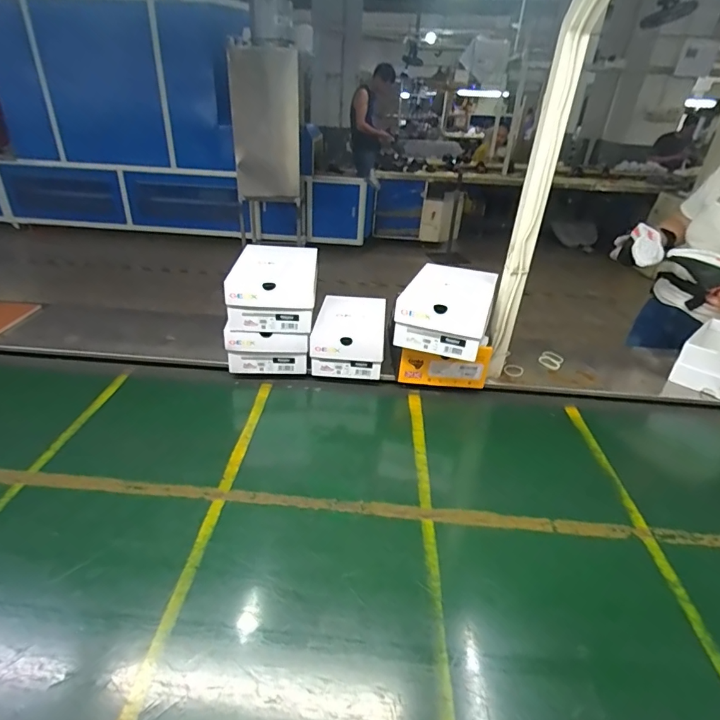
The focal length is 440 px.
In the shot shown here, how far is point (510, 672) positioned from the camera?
544mm

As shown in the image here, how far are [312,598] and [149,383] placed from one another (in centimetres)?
63.1

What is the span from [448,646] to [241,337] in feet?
2.31

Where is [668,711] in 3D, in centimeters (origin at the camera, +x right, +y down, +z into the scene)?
(34.0, 38.9, 50.0)

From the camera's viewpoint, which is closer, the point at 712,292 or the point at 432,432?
the point at 432,432

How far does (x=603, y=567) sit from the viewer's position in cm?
67.1

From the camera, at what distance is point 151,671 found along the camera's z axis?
0.51 metres

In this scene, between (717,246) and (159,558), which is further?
(717,246)

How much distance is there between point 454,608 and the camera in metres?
0.60

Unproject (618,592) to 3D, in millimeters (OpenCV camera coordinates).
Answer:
(362, 328, 634)

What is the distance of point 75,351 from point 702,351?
4.997 ft

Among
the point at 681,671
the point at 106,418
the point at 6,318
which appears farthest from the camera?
the point at 6,318

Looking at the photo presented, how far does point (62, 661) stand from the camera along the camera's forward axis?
20.16 inches

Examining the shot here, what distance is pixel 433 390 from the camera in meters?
1.06

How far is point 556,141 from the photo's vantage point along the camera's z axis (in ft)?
2.75

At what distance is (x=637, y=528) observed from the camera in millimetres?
740

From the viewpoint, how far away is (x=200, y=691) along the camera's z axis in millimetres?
491

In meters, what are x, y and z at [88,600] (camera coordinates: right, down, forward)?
(-0.361, 0.319, 0.573)

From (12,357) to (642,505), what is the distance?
169.6 cm

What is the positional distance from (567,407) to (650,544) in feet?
1.19

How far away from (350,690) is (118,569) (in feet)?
1.16

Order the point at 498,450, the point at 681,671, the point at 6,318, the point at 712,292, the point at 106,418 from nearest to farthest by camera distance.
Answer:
the point at 681,671 → the point at 106,418 → the point at 498,450 → the point at 712,292 → the point at 6,318

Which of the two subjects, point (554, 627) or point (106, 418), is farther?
point (106, 418)
